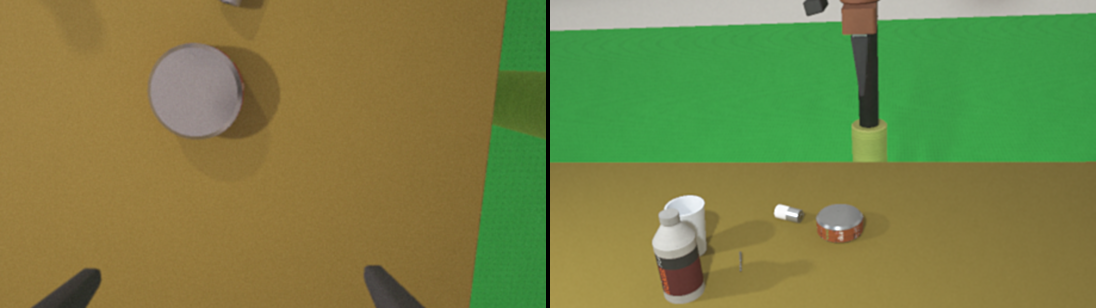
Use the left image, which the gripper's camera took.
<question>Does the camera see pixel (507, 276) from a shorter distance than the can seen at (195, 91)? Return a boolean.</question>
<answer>False</answer>
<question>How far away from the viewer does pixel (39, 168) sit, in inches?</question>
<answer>That's 15.7in.</answer>
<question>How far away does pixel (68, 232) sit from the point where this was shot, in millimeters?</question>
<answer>About 415mm.</answer>
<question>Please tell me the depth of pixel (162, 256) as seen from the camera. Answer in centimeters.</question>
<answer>It's 42.1cm away.</answer>
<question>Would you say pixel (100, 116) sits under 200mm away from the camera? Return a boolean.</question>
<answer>False</answer>
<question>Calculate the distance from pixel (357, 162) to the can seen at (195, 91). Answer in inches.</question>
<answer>It's about 6.7in.</answer>
